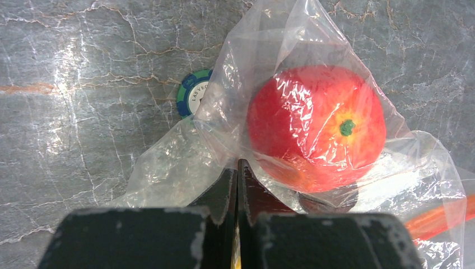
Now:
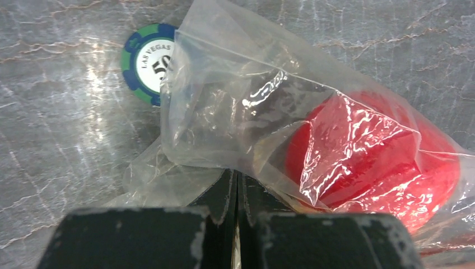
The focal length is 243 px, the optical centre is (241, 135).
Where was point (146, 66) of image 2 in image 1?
[195, 99]
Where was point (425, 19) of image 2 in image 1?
[389, 83]
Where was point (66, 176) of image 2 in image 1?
[117, 178]
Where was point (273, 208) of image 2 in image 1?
on the gripper
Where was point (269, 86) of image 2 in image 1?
hidden
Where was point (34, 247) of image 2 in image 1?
hidden
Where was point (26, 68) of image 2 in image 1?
[108, 92]
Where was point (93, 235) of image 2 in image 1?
on the gripper
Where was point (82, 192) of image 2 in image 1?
[126, 191]
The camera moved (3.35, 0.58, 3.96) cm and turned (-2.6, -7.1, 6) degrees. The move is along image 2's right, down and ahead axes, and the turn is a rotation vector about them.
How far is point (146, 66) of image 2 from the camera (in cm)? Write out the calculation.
In image 1: (195, 99)
Lens distortion: small
Corrected for the turn = (195, 99) rotated by (2.6, 7.1, -6) degrees = (221, 92)
Disparity in x = 221 - 146 = 75 px
Pixels from centre = 221 - 241 = -20 px
Depth = (focal length × move right - pixels from centre × move ahead) / disparity = (243 × 3.35 - (-20) × 3.96) / 75 = (814.05 - (-79.2)) / 75 = 893.25 / 75 = 11.9 cm
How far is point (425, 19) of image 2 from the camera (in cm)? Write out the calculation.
In image 1: (389, 83)
Lens distortion: small
Corrected for the turn = (389, 83) rotated by (2.6, 7.1, -6) degrees = (428, 48)
Disparity in y = 48 - 19 = 29 px
Pixels from centre = 48 - 135 = -87 px
Depth = (focal length × move down - pixels from centre × move ahead) / disparity = (243 × 0.58 - (-87) × 3.96) / 29 = (140.94 - (-344.52)) / 29 = 485.46 / 29 = 16.7 cm
